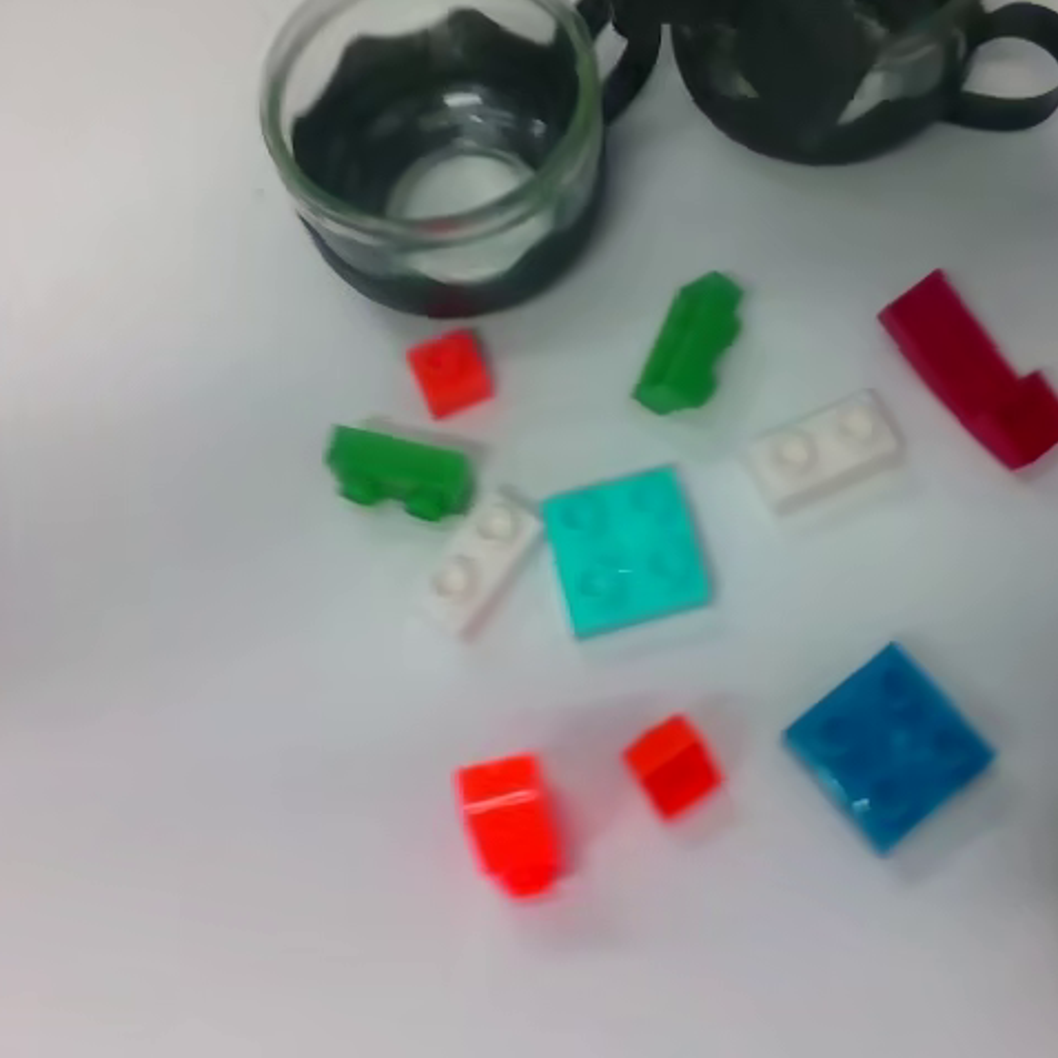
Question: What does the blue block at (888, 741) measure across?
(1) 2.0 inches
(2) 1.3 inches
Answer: 2

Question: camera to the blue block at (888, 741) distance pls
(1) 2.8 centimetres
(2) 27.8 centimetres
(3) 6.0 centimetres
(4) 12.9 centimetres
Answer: 2

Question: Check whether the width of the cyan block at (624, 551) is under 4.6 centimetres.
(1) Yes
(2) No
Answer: 1

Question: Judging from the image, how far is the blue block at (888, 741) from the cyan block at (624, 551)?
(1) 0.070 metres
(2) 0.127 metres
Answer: 1

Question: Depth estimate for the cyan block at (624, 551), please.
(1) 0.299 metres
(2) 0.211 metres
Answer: 1

